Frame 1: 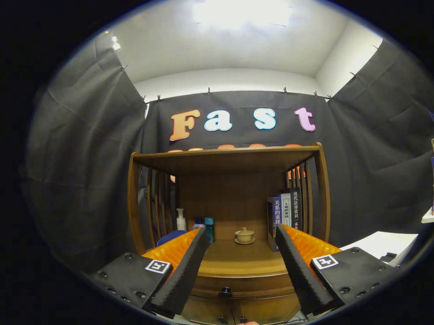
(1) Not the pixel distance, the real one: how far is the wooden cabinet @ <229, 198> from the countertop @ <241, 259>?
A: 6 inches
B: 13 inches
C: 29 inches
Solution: B: 13 inches
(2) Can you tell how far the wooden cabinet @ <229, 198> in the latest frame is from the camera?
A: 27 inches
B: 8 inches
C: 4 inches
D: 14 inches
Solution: A: 27 inches
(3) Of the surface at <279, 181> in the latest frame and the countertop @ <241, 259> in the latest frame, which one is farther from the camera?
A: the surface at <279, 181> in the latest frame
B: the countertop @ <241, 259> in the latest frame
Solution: A: the surface at <279, 181> in the latest frame
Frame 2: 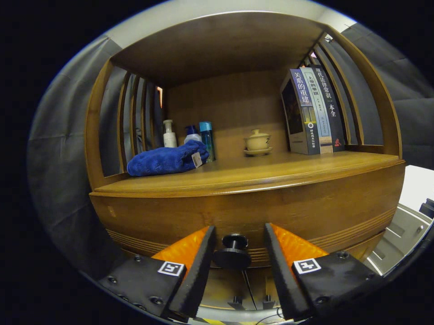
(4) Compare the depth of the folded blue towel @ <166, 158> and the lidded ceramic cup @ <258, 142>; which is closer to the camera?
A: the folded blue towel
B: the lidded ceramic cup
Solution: A: the folded blue towel
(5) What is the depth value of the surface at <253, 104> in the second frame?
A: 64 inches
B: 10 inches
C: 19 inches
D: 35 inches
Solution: C: 19 inches
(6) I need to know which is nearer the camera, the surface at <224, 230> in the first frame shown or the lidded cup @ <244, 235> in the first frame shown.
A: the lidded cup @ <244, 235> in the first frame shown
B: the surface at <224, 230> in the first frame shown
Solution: A: the lidded cup @ <244, 235> in the first frame shown
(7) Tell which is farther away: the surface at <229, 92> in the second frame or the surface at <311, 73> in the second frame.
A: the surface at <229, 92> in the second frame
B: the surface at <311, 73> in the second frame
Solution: A: the surface at <229, 92> in the second frame
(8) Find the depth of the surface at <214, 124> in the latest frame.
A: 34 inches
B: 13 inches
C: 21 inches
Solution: C: 21 inches
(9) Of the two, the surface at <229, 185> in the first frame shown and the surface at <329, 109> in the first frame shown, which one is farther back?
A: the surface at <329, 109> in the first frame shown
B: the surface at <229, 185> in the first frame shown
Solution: A: the surface at <329, 109> in the first frame shown
